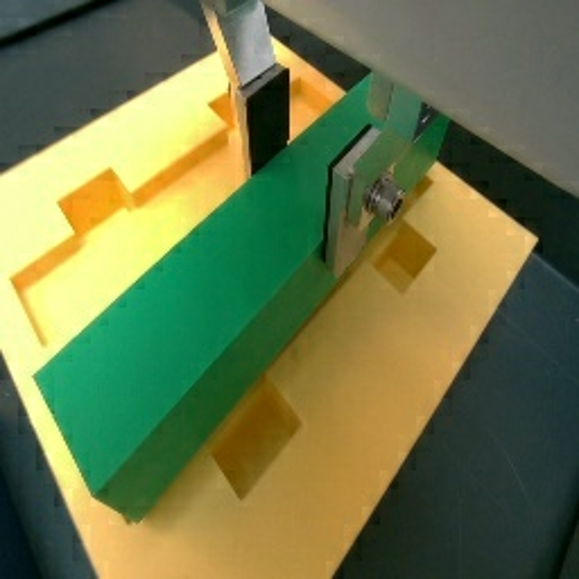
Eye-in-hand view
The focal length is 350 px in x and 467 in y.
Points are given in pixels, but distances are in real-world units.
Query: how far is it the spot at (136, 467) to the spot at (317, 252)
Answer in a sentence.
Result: A straight line from the spot at (136, 467) to the spot at (317, 252) would be 7.8 centimeters long.
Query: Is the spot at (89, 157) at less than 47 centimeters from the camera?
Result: yes
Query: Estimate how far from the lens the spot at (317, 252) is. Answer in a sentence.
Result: The camera is separated from the spot at (317, 252) by 12.8 centimeters.
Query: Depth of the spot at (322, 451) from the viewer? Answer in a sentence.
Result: Measured from the camera, the spot at (322, 451) is 13.9 centimeters away.
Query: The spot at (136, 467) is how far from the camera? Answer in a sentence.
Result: Along the camera's viewing axis, the spot at (136, 467) is 10.0 centimeters out.
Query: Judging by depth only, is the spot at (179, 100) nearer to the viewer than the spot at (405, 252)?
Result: no
